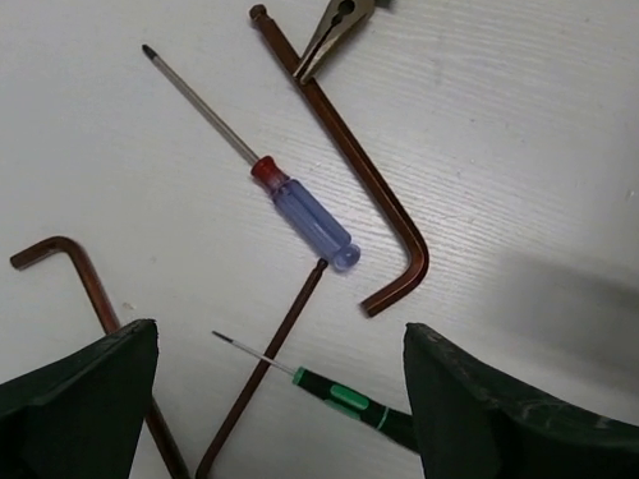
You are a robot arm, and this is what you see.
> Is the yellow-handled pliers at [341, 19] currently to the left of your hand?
No
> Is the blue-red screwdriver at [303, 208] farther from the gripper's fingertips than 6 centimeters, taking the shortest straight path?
Yes
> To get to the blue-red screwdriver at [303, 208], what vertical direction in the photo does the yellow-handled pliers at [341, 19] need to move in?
down
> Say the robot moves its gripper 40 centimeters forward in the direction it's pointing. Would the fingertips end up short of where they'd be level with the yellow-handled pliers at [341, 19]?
No
